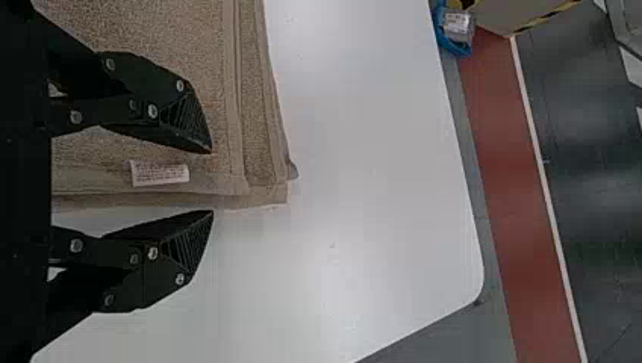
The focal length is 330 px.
the depth at the spot at (479, 186)? Use meters. Just the number.
Answer: 1.93
What's the distance from my viewpoint to the spot at (615, 200)? Use meters. Just the number.
Answer: 3.47
Compute the depth of the spot at (609, 111) in camera coordinates. Use meters. Just the number.
Answer: 3.95
